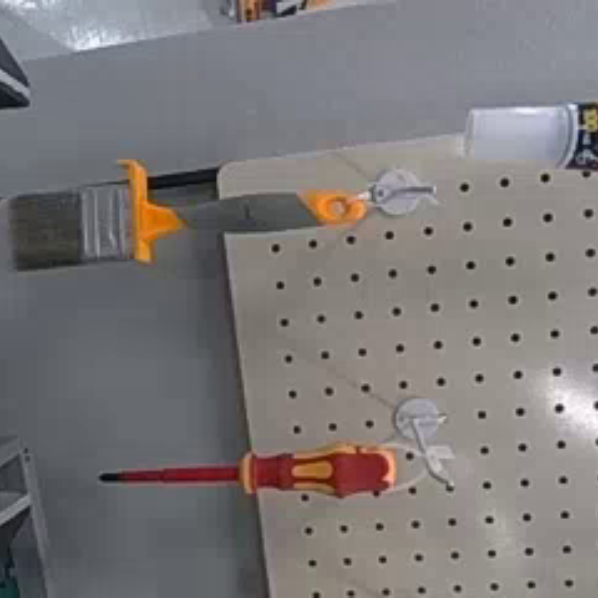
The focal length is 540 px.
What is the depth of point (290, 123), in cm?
43.6
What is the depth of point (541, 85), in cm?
41.2
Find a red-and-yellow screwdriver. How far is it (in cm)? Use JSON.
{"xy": [342, 469], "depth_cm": 34.1}
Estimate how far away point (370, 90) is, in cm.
42.6
